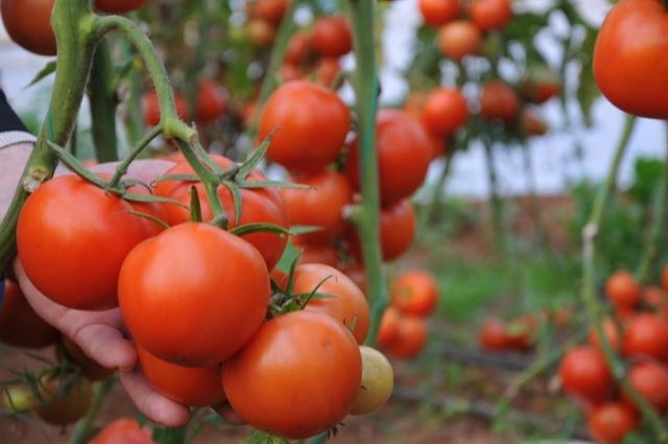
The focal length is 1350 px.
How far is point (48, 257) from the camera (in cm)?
66.8
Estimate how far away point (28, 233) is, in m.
0.676
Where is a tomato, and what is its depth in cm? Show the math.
Pixel: (193, 294)
Edge pixels: (120, 303), (268, 285)
Span in the image = √((268 − 120)² + (303 − 285)²) = 149 px
True span ≈ 7.0 cm
Distance = focal length × true span ÷ span in the image = 1350 × 7.0 ÷ 149 = 63.4 cm
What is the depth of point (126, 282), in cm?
64.6
